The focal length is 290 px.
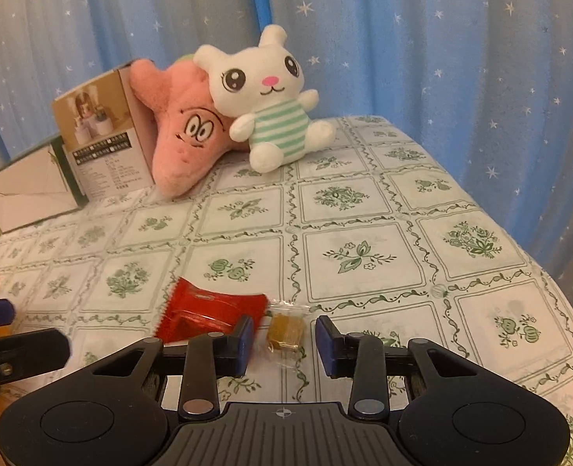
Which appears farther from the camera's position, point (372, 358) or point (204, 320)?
point (204, 320)

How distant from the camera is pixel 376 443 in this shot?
43mm

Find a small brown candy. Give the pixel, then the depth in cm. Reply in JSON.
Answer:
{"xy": [285, 331], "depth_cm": 17.1}

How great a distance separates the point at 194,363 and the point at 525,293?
22.4cm

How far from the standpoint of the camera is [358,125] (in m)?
0.46

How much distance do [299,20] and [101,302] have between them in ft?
1.66

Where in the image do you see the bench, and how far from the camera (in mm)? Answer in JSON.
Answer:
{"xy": [366, 255], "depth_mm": 218}

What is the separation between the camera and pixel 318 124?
338 millimetres

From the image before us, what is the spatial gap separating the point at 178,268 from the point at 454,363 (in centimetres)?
21.9

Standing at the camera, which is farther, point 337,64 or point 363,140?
point 337,64

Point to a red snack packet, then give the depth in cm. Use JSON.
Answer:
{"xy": [210, 310], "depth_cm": 16.2}

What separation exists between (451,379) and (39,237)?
51.5cm

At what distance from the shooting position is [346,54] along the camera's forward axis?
44.1 cm

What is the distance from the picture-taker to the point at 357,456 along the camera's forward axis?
0.132 ft

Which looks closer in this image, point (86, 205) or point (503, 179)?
point (86, 205)

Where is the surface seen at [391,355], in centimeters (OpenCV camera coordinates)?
(3.3, 3.8, 8.2)

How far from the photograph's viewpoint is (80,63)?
536 mm

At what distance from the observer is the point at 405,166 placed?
12.72 inches

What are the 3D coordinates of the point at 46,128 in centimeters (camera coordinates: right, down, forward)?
(-81.4, -37.5, 70.0)

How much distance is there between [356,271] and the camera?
207 millimetres
